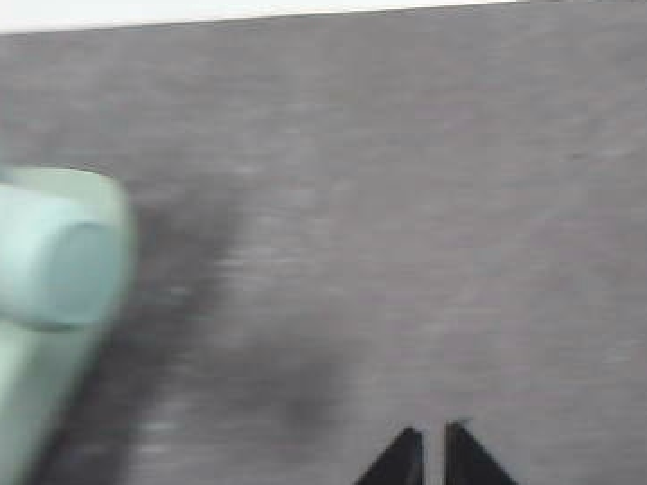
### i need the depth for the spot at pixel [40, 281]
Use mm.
The spot at pixel [40, 281] sits about 190 millimeters away.

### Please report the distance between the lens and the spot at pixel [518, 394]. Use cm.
I'd say 28.8 centimeters.

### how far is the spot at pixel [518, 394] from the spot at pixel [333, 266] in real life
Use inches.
4.6 inches or so.

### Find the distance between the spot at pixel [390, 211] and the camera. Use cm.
About 40.9 centimeters from the camera.

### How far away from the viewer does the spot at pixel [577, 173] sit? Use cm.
Roughly 41.6 centimeters from the viewpoint.

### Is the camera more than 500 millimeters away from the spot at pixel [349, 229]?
No.

